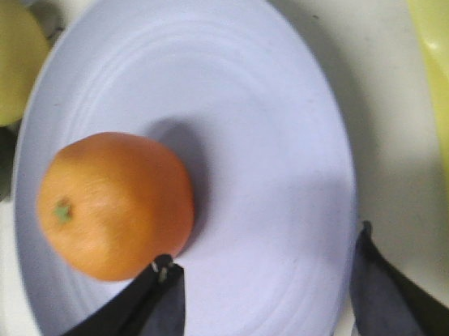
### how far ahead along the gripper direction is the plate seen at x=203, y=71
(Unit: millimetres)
122 millimeters more.

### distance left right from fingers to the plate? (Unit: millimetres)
33 millimeters to the left, roughly.

